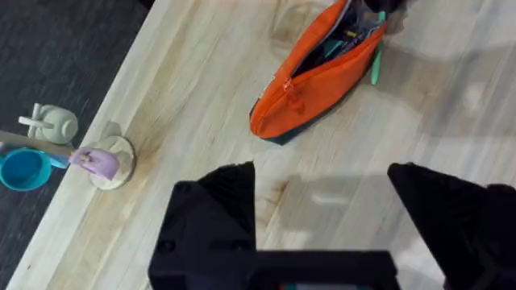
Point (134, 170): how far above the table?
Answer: 0 millimetres
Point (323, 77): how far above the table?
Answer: 72 millimetres
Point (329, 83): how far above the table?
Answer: 56 millimetres
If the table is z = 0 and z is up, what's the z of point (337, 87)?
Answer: 38 millimetres
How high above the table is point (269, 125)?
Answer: 58 millimetres
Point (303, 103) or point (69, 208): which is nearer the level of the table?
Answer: point (69, 208)
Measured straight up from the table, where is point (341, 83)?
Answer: 39 millimetres
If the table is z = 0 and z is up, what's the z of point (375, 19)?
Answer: 16 millimetres
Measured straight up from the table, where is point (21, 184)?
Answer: 153 millimetres
